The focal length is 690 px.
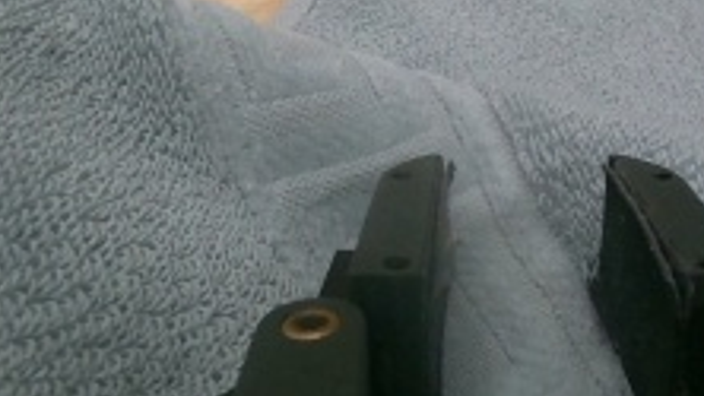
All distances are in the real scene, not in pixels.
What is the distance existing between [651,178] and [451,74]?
59 millimetres

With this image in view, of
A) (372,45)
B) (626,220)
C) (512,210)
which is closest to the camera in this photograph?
(626,220)

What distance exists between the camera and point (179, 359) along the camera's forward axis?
0.311 feet

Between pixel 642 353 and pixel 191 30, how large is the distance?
3.38 inches

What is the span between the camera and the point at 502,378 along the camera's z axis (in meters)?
0.094

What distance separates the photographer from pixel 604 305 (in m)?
0.098

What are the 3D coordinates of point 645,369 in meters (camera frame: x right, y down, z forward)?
(0.036, 0.021, 0.081)

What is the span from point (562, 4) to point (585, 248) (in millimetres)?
73

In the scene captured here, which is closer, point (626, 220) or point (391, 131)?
point (626, 220)

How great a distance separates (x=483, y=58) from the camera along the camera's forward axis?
145mm

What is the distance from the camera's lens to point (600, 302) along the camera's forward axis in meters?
0.100

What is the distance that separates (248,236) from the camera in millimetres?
104

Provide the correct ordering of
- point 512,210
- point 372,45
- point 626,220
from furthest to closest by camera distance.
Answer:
point 372,45, point 512,210, point 626,220

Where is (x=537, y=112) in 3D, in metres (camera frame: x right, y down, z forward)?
(0.035, -0.016, 0.126)

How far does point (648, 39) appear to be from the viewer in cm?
15.4

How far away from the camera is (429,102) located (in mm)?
125

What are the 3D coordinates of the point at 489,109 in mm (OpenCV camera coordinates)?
(26, -17, 126)

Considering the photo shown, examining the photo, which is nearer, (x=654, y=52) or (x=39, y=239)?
(x=39, y=239)

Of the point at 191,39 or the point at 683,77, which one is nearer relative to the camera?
the point at 191,39

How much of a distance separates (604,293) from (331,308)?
0.152 ft

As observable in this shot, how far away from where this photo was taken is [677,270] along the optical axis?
0.072 meters

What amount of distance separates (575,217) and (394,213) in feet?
0.142

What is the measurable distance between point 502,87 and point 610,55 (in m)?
0.036
